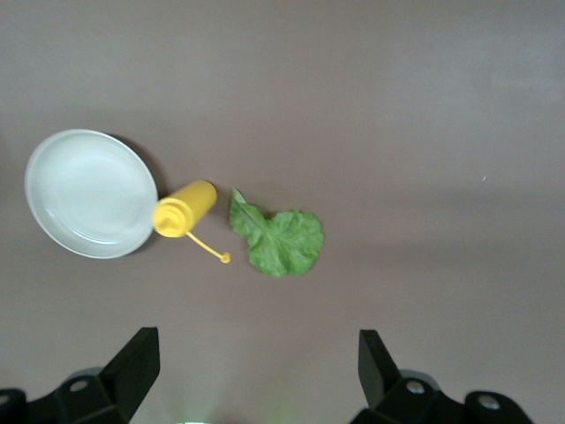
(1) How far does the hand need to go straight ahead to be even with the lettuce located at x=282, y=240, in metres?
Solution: 0.364
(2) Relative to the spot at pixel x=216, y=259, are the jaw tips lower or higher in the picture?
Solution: Lower
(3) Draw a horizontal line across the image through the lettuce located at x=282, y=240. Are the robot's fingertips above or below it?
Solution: Below
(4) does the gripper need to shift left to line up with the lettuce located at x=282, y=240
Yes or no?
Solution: No
